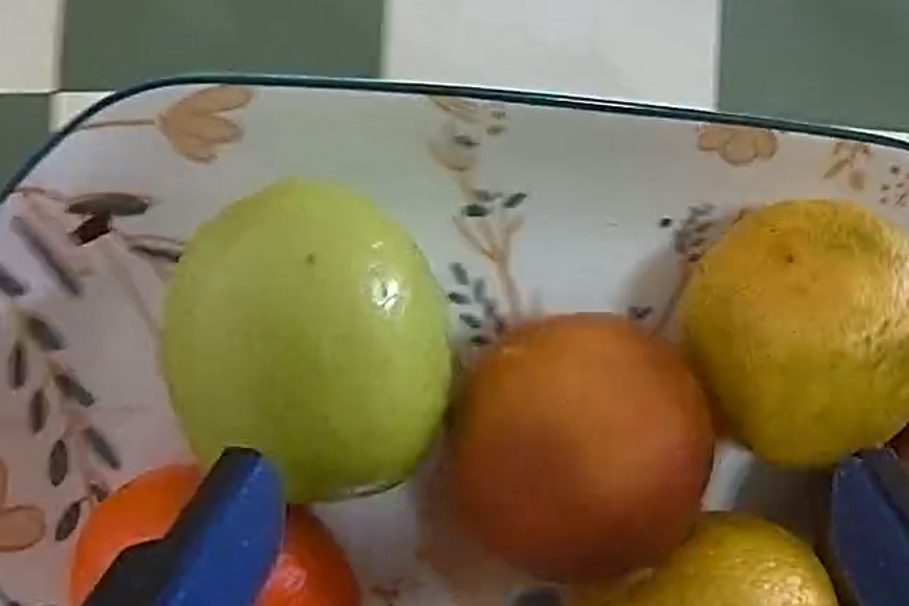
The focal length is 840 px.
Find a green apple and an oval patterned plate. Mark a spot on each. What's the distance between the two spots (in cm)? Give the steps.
Green apple: pixel (300, 322), depth ~ 13.3 cm
Oval patterned plate: pixel (543, 204), depth ~ 18.3 cm
Offset across the image ~ 4.4 cm
Depth offset = 18.3 - 13.3 = 5.0 cm
Straight-line distance = sqrt(offset across the image**2 + depth offset**2) = sqrt(4.4**2 + 5.0**2) = 6.7 cm
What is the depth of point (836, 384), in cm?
15.0
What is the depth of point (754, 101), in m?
0.202
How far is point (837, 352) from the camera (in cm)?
15.0
